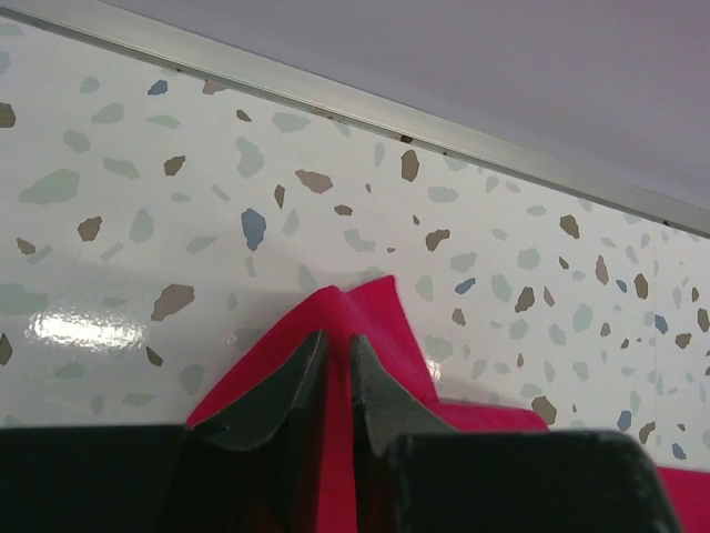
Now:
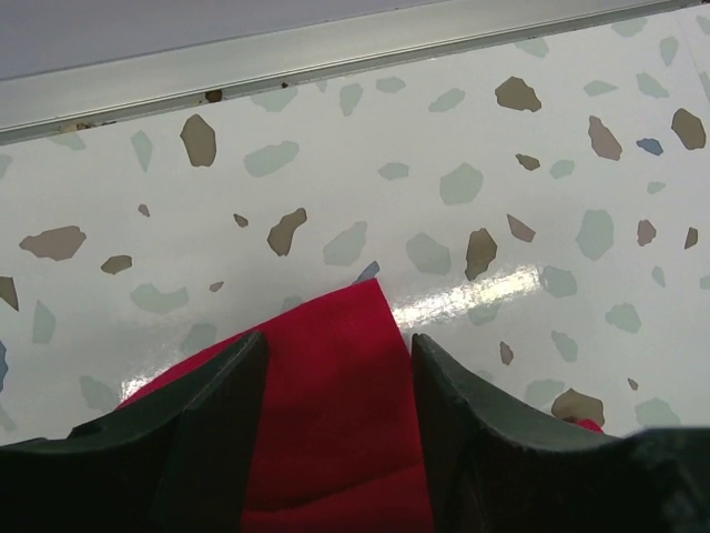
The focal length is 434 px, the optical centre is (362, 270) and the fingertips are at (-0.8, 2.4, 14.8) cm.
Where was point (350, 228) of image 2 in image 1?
[468, 253]
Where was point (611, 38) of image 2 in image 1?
[621, 220]
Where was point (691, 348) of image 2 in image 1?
[607, 402]
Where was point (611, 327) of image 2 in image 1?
[574, 372]
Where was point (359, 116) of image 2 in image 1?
[493, 196]
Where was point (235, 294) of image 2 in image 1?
[399, 259]
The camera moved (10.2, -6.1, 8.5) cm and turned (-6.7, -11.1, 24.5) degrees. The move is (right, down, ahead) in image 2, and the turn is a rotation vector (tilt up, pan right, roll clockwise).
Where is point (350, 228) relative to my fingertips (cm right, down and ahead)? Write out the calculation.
Match in image 1: (468, 253)
Lens distortion: small
Corrected for the turn = (468, 253) rotated by (6.7, 11.1, -24.5) degrees = (533, 135)
Shift in x = 533 - 350 = 183 px
Pixels from centre = 533 - 362 = 171 px
Depth = (focal length × move right - pixels from centre × move ahead) / shift = (434 × 10.2 - 171 × 8.5) / 183 = (4426.8 - 1453.5) / 183 = 2973.3 / 183 = 16.2 cm
Right of the camera = (x - centre x) × depth / focal length = (350 - 362) × 16.2 / 434 = -0.4 cm
Down from the camera = (y - centre y) × depth / focal length = (228 - 270) × 16.2 / 434 = -1.6 cm
From the fingertips = (right, down, depth) - fingertips = (-0.4, -1.6, 16.2) - (-0.8, 2.4, 14.8) = (0.4, -4.0, 1.4) cm
If I closed now, would that point be between the fingertips? no
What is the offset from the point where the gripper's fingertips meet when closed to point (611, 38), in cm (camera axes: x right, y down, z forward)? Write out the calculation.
Match in image 1: (621, 220)
Lens distortion: small
Corrected for the turn = (621, 220) rotated by (6.7, 11.1, -24.5) degrees = (695, 14)
Shift in x = 695 - 611 = 84 px
Pixels from centre = 695 - 362 = 333 px
Depth = (focal length × move right - pixels from centre × move ahead) / shift = (434 × 10.2 - 333 × 8.5) / 84 = (4426.8 - 2830.5) / 84 = 1596.3 / 84 = 19.0 cm
Right of the camera ≈ 11.1 cm
Down from the camera ≈ -10.3 cm
From the fingertips = (right, down, depth) - fingertips = (11.1, -10.3, 19.0) - (-0.8, 2.4, 14.8) = (11.9, -12.7, 4.2) cm
If I closed now, would that point be between the fingertips? no
